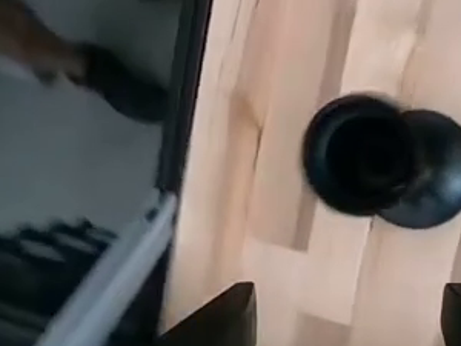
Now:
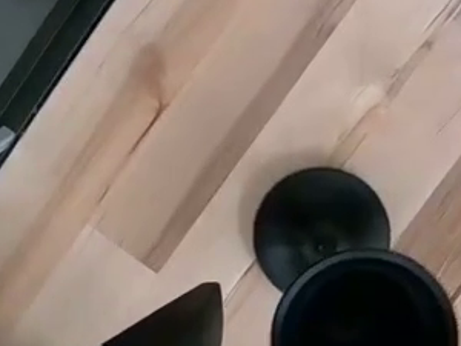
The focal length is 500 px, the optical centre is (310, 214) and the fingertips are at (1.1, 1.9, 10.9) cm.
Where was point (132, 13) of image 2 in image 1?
[215, 74]
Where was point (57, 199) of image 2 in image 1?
[220, 226]
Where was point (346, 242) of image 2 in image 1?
[431, 169]
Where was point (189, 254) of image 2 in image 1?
[323, 228]
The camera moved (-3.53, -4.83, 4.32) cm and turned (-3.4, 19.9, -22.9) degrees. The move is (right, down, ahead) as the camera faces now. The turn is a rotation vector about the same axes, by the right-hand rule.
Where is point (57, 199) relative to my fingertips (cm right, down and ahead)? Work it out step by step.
Match in image 1: (220, 226)
Lens distortion: small
With the camera's turn undone = (220, 226) rotated by (3.4, -19.9, 22.9) degrees = (34, 118)
Shift in y = 118 - 199 = -81 px
Pixels from centre = 118 - 214 = -96 px
Depth = (focal length · move down - pixels from centre · move ahead) / shift = (500 · (-4.83) - (-96) · 4.32) / (-81) = (-2415 - (-414.72)) / (-81) = -2000.28 / (-81) = 24.7 cm
Right of the camera = (x - centre x) · depth / focal length = (57 - 310) · 24.7 / 500 = -12.5 cm
Down from the camera = (y - centre y) · depth / focal length = (199 - 214) · 24.7 / 500 = -0.7 cm
Offset = (right, down, depth) - fingertips = (-12.5, -0.7, 24.7) - (1.1, 1.9, 10.9) = (-13.6, -2.6, 13.8) cm
If I closed now, would that point be between the fingertips? no
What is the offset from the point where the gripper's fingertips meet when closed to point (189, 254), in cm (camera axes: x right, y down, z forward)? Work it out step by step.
Match in image 1: (323, 228)
Lens distortion: small
With the camera's turn undone = (323, 228) rotated by (3.4, -19.9, 22.9) degrees = (148, 167)
Shift in y = 167 - 254 = -87 px
Pixels from centre = 167 - 214 = -47 px
Depth = (focal length · move down - pixels from centre · move ahead) / shift = (500 · (-4.83) - (-47) · 4.32) / (-87) = (-2415 - (-203.04)) / (-87) = -2211.96 / (-87) = 25.4 cm
Right of the camera = (x - centre x) · depth / focal length = (189 - 310) · 25.4 / 500 = -6.1 cm
Down from the camera = (y - centre y) · depth / focal length = (254 - 214) · 25.4 / 500 = 2.0 cm
Offset = (right, down, depth) - fingertips = (-6.1, 2.0, 25.4) - (1.1, 1.9, 10.9) = (-7.2, 0.1, 14.5) cm
If I closed now, would that point be between the fingertips? no
